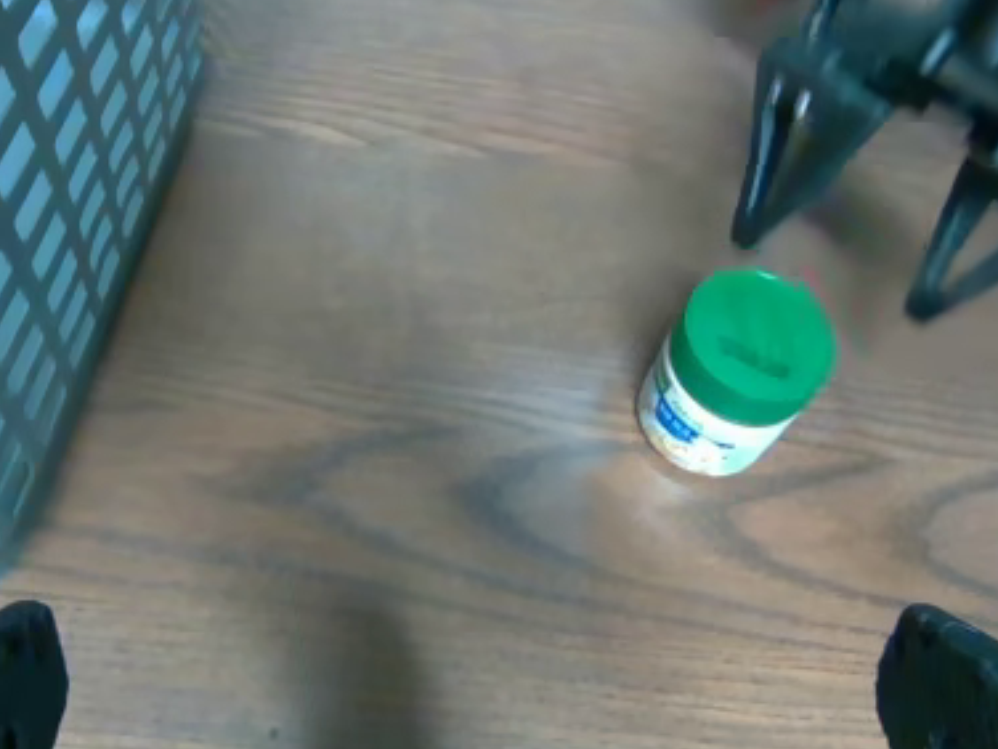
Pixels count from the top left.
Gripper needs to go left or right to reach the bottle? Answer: Right
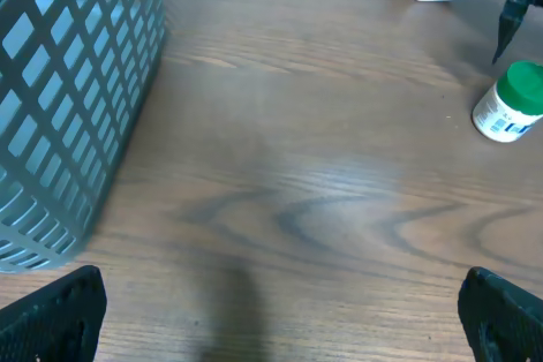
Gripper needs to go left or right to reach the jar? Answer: Right
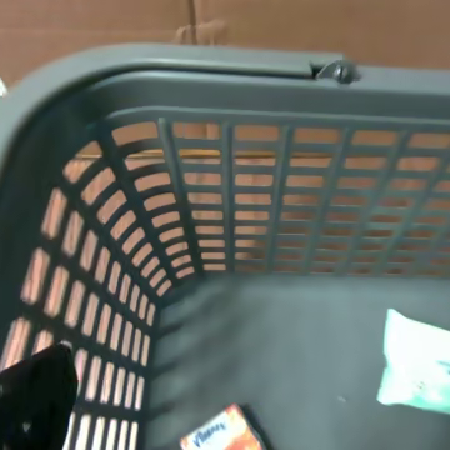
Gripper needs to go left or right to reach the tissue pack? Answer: Right
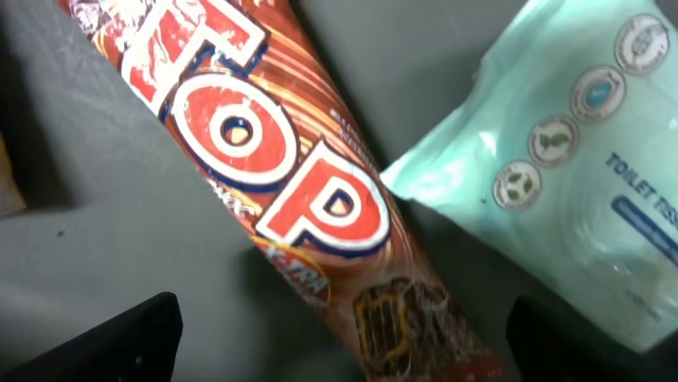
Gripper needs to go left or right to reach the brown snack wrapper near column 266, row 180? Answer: Left
